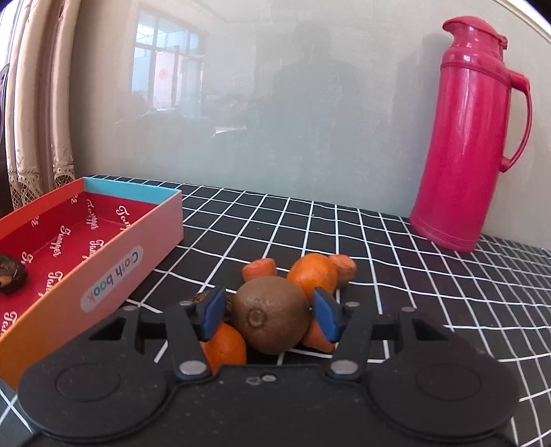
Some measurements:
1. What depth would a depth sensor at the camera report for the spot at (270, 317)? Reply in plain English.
Somewhere near 12.9 cm.
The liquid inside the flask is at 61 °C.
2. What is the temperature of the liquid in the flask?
The liquid in the flask is at 61 °C.
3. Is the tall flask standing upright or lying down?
Standing upright
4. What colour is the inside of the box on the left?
The inside of the box is red.
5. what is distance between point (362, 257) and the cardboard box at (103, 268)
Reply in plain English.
That's roughly 24.8 cm.
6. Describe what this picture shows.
A black gripper is in front of a group of round brown and orange items on a dark tiled surface, with a box on the left and a tall flask on the right.
